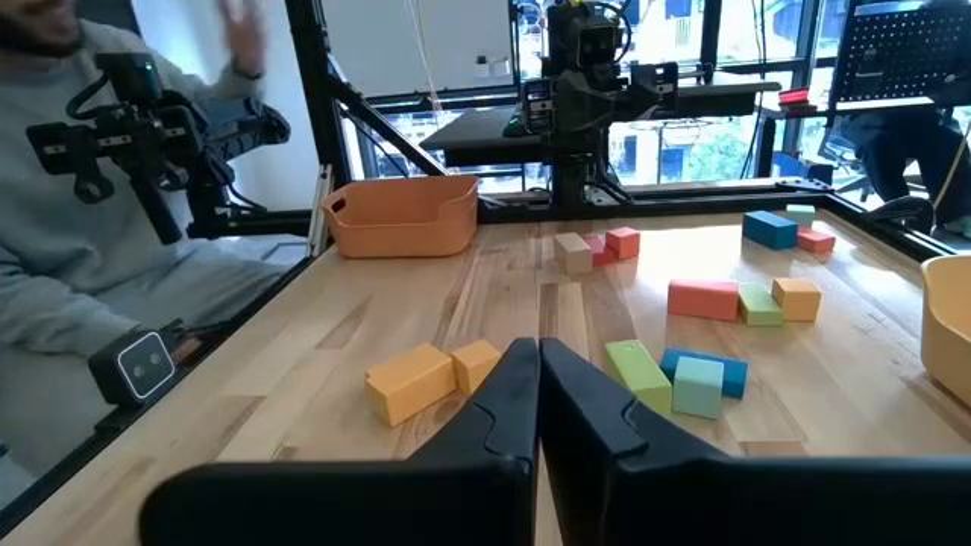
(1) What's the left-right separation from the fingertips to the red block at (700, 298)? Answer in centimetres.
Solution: 17.8 centimetres to the right
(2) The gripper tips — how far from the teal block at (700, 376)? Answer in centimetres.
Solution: 26.2 centimetres
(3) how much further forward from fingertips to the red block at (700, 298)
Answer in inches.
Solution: 12.7 inches
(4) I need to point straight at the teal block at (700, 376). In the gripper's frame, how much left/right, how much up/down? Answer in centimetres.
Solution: 12.7 centimetres to the right / 12.6 centimetres down
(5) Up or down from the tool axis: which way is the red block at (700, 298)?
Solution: down
